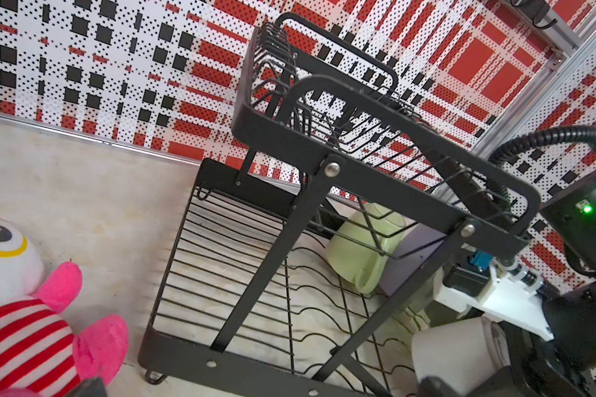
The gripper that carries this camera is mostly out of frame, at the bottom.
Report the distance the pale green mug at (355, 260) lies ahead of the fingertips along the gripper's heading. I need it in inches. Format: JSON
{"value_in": 12.8}
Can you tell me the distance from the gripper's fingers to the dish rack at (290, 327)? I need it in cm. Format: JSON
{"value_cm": 31.2}
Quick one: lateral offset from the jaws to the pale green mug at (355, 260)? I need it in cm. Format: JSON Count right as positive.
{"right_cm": 13.9}
